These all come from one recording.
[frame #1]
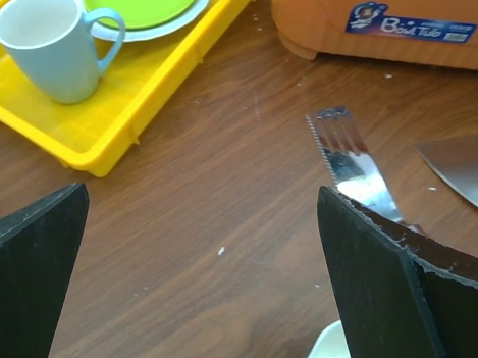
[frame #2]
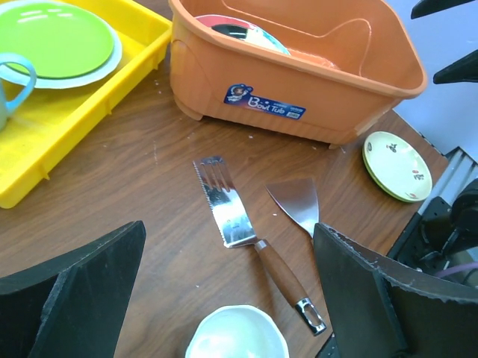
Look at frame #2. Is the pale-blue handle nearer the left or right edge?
left
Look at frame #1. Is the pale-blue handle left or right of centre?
left
